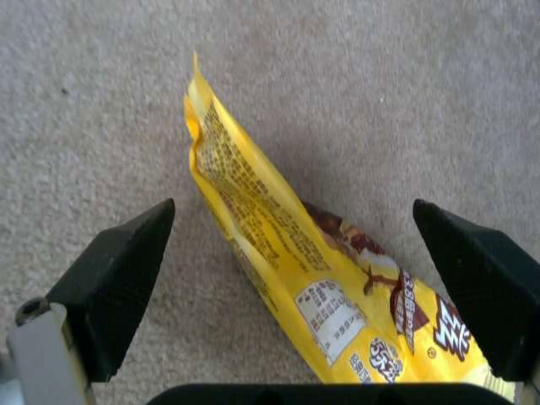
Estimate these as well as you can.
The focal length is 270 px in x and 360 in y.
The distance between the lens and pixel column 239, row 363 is 0.133 m.
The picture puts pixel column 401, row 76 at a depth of 0.196 m.
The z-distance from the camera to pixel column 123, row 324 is 0.080 m.
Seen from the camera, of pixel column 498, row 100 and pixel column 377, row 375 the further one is pixel column 498, row 100.
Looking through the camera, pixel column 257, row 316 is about 0.140 m away.
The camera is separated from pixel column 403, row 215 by 0.175 m.
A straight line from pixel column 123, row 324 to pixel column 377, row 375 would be 0.123 m long.
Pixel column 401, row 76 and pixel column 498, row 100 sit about 0.091 m from each other.
